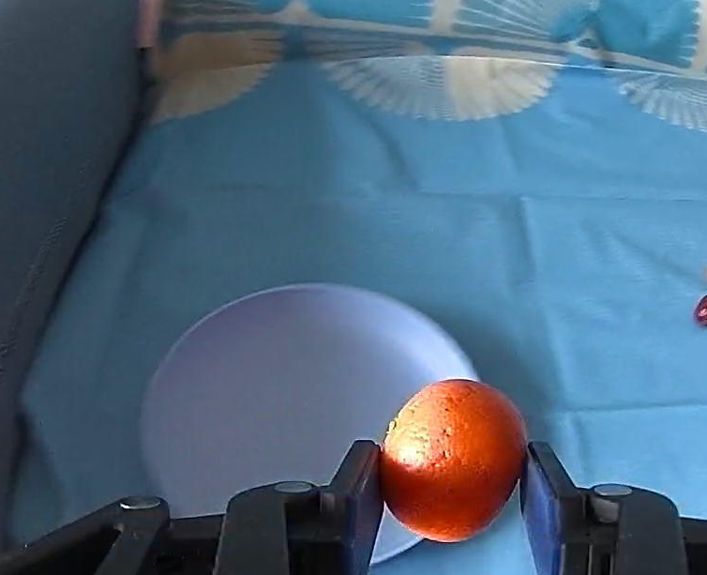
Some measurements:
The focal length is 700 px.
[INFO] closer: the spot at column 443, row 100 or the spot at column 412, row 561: spot at column 412, row 561
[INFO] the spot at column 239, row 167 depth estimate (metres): 0.590
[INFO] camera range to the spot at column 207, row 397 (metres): 0.416
